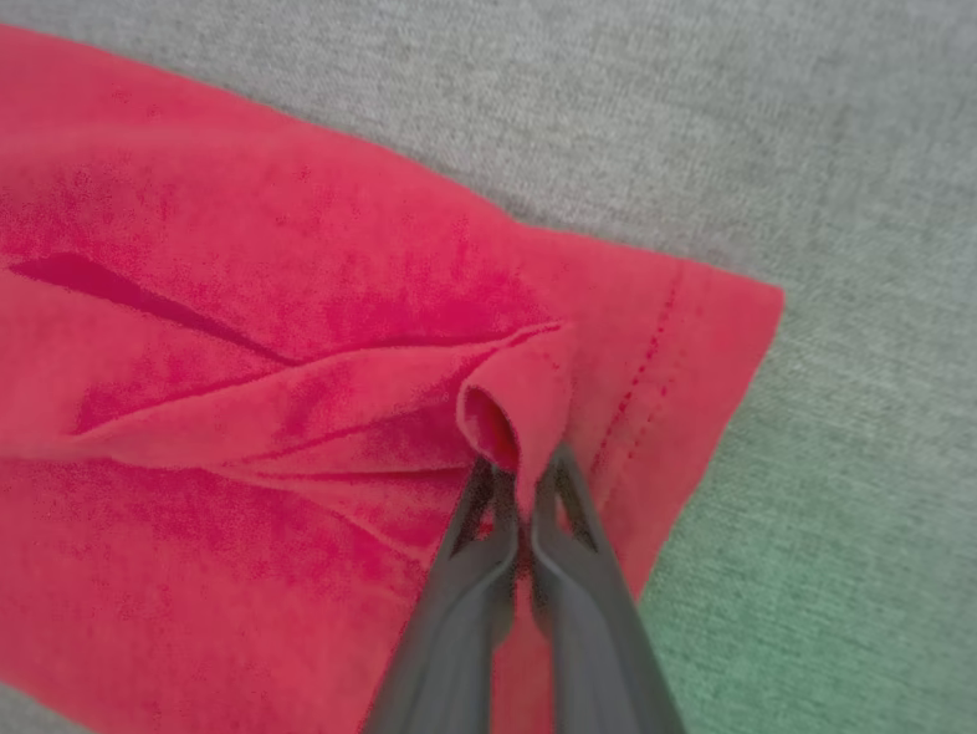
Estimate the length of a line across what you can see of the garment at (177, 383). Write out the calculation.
Actual size ≈ 13.4 cm
Edge pixels: (61, 709), (274, 112)
Apparent size = sqrt((274 - 61)^2 + (709 - 112)^2) = 634 px
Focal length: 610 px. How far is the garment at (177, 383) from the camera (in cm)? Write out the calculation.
Depth = focal length * actual size / apparent size = 610 * 13.4 / 634 = 12.9 cm
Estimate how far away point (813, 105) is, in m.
0.112
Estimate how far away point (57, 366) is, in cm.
12.6
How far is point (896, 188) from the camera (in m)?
0.108
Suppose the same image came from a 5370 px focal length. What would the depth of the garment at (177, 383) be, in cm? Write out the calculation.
Depth = focal length * actual size / apparent size = 5370 * 13.4 / 634 = 113.5 cm
